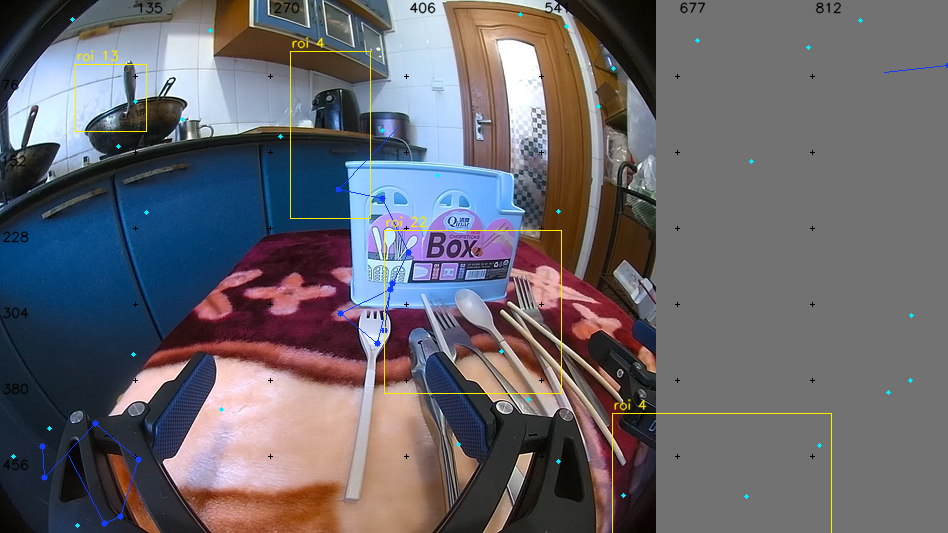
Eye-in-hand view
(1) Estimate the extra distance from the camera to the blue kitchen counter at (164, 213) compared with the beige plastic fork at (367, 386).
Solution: Approximately 310 millimetres
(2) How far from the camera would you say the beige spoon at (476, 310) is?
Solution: Approximately 202 millimetres
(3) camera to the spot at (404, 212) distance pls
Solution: Approximately 208 millimetres
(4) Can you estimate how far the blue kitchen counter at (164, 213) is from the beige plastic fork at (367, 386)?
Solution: Approximately 525 millimetres
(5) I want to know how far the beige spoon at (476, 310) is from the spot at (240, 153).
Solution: Approximately 601 millimetres
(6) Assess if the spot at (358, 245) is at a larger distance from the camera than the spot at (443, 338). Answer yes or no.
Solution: Yes
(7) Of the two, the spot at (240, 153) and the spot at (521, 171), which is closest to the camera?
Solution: The spot at (240, 153)
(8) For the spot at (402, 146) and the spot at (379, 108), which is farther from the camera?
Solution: The spot at (379, 108)
